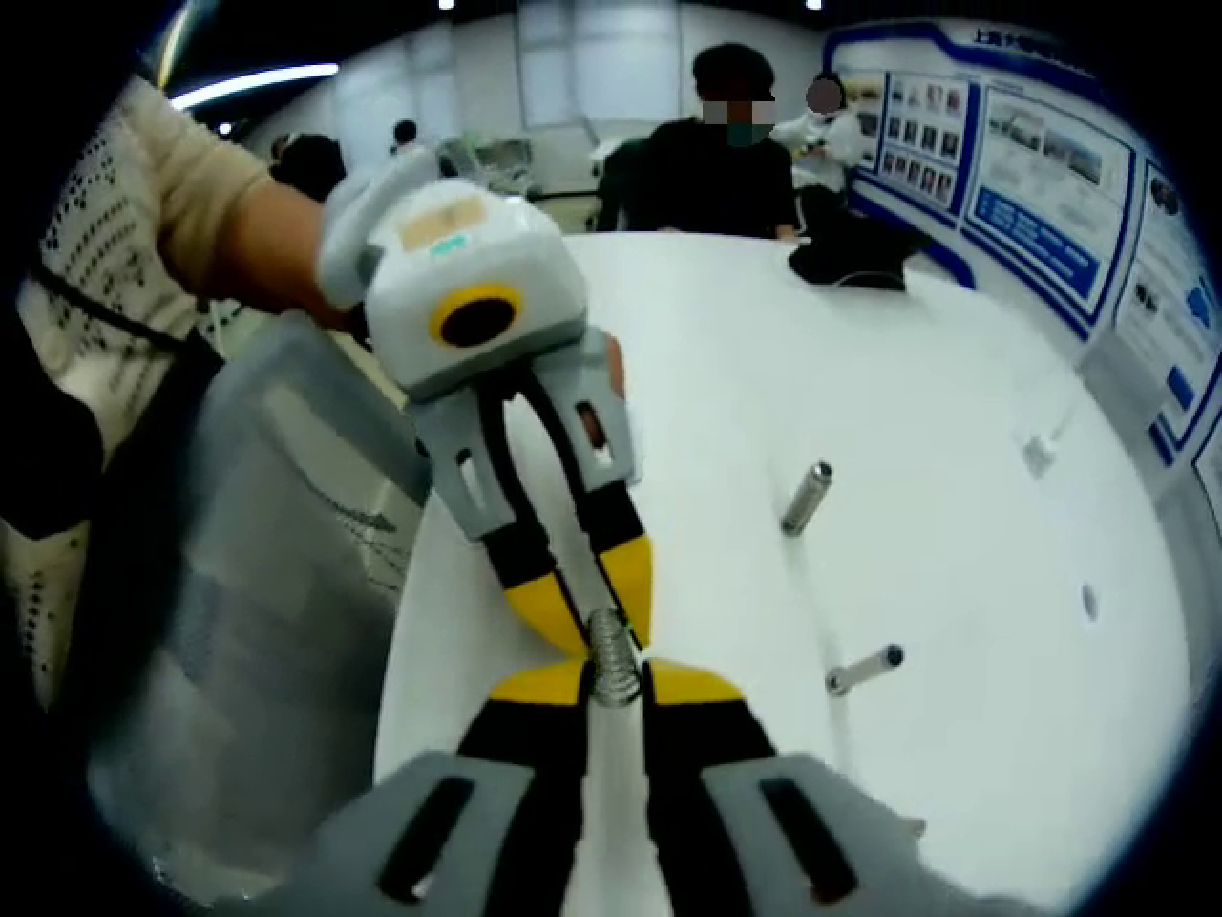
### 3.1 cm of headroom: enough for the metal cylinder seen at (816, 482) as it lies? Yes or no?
No.

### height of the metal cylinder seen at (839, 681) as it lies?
5.7 cm.

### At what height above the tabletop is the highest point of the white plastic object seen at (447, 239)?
19.1 cm.

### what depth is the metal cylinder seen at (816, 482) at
19.4 cm.

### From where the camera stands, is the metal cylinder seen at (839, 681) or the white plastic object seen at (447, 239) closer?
The white plastic object.

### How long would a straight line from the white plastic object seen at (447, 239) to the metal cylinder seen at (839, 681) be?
24.8 cm.

